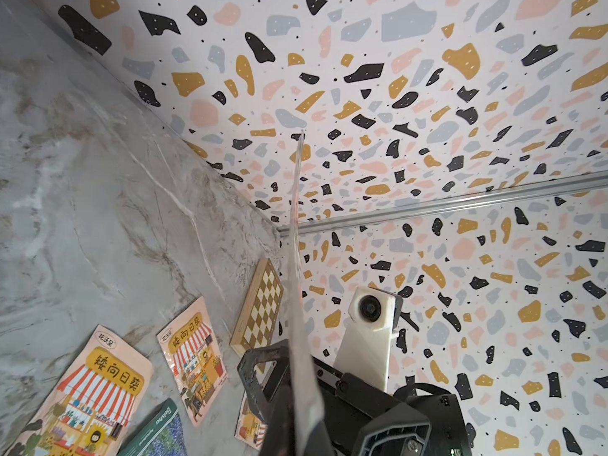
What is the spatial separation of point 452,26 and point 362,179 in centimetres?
35.3

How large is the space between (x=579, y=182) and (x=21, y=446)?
1.129 metres

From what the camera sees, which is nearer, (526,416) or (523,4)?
(523,4)

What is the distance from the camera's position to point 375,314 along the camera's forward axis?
239 mm

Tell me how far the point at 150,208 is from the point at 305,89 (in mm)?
299

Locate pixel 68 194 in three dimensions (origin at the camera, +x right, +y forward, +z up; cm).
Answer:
(-26.7, 31.5, 3.5)

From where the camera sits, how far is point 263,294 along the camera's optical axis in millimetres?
678

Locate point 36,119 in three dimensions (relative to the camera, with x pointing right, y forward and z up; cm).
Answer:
(-28.2, 29.7, 10.7)

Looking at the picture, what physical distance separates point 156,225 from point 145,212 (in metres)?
0.026

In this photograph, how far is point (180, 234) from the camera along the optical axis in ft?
1.557

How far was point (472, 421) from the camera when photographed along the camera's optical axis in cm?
65.8

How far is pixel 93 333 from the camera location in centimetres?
31.6

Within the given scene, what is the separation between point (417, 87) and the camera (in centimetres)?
47.7

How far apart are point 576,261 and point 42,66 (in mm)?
1066

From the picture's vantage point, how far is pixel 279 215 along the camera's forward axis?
827 mm

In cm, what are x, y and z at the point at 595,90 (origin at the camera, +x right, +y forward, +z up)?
(50.2, 50.6, 22.1)

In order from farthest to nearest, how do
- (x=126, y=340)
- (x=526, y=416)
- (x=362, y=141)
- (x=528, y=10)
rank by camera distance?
(x=526, y=416) → (x=362, y=141) → (x=528, y=10) → (x=126, y=340)

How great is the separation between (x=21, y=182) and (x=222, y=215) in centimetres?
34.2

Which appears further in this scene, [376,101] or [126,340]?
[376,101]

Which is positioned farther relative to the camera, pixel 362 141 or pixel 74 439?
pixel 362 141

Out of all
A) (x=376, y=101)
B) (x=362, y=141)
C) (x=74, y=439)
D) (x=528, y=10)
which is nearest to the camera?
(x=74, y=439)

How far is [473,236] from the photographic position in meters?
0.789

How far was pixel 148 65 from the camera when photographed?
40.8cm
